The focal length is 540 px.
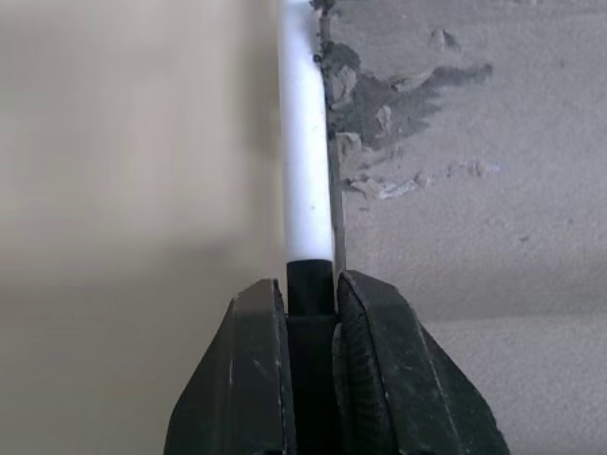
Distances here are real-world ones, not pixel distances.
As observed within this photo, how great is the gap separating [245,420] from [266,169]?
0.237 ft

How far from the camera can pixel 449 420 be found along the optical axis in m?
0.063

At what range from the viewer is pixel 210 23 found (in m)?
0.138

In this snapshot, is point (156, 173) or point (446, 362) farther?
point (156, 173)

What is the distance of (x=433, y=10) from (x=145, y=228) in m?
0.080

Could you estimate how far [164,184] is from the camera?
0.408ft

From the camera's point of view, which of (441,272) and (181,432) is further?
(441,272)

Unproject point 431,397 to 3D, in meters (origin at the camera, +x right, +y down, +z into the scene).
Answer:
(0.015, 0.021, 0.065)

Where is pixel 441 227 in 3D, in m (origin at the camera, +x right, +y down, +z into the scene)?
(0.027, 0.000, 0.106)

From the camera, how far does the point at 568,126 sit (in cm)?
11.2

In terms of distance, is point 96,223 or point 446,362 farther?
point 96,223

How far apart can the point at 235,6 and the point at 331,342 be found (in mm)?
96

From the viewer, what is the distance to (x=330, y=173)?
107 mm

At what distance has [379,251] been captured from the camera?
104 mm

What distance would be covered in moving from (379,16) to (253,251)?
5.7cm

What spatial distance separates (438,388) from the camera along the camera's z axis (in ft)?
0.219

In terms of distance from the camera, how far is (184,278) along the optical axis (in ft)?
0.385
